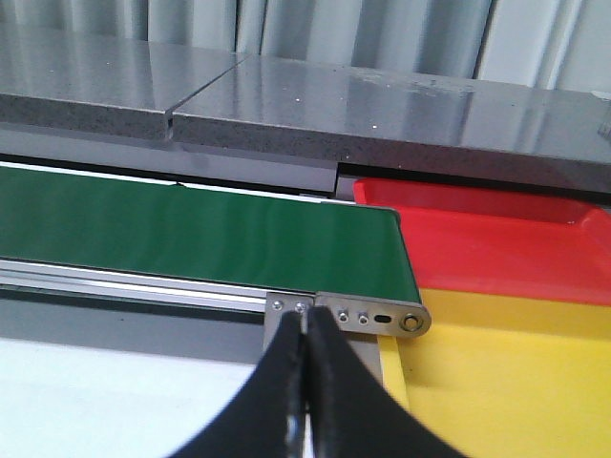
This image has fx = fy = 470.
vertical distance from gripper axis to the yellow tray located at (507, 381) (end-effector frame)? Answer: Down: 170 millimeters.
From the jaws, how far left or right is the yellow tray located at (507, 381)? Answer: Right: 150 millimeters.
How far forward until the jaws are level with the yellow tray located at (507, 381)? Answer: About 196 millimeters.
